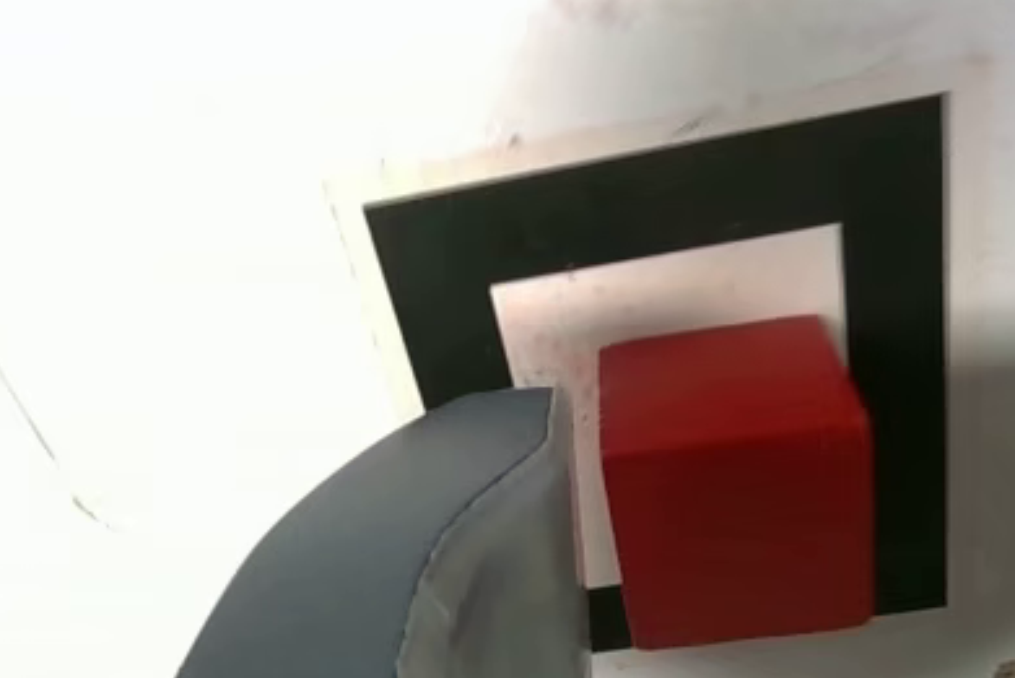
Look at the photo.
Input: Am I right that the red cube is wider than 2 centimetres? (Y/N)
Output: Y
